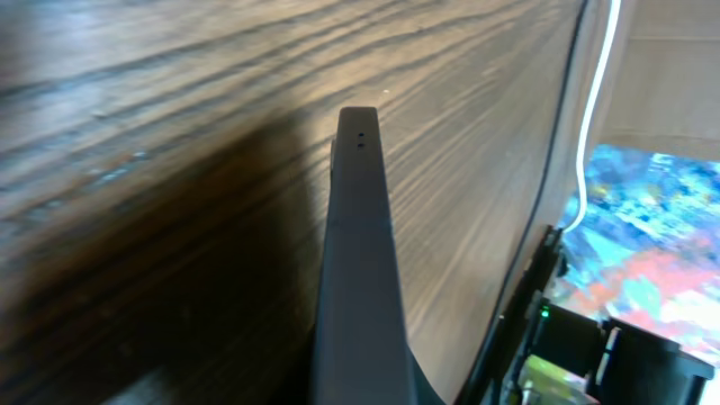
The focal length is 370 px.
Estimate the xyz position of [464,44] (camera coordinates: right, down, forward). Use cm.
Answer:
(4.4, -6.8, 15.5)

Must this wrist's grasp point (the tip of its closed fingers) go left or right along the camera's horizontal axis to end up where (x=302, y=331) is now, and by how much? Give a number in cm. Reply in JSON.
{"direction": "left", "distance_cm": 1.8}

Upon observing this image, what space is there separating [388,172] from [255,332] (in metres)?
0.070

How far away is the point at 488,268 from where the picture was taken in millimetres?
294

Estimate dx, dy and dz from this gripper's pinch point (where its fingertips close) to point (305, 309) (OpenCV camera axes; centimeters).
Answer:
(-1.7, 0.0, 2.2)

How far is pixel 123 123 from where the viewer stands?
0.204ft

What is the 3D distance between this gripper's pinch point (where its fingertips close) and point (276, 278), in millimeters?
27

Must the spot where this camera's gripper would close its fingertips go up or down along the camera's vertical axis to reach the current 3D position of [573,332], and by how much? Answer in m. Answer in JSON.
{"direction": "down", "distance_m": 0.098}

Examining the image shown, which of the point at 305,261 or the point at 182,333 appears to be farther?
the point at 305,261

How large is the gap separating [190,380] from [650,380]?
0.390 m

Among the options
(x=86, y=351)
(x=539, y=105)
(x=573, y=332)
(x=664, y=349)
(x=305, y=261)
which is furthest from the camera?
(x=573, y=332)

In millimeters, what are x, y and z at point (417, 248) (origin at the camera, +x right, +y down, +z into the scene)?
(27, 21, 174)

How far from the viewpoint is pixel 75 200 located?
0.197 ft

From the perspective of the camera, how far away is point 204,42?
0.070 m

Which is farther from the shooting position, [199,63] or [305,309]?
[305,309]

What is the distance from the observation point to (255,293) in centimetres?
9.8

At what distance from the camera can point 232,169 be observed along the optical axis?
8.2cm

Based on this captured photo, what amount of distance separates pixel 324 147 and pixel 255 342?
0.192ft

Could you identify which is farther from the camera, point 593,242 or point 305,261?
point 593,242

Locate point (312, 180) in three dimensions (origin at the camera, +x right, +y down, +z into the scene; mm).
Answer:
(-14, -6, 104)

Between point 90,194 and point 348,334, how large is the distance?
0.049 m

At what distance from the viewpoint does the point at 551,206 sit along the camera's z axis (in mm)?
470

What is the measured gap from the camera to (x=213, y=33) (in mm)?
71

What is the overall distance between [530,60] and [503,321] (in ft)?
0.895

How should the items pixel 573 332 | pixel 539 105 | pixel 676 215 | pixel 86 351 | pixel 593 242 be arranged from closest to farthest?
pixel 86 351 < pixel 539 105 < pixel 573 332 < pixel 676 215 < pixel 593 242

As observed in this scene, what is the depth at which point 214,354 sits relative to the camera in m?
0.092

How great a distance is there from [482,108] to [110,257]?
0.576 ft
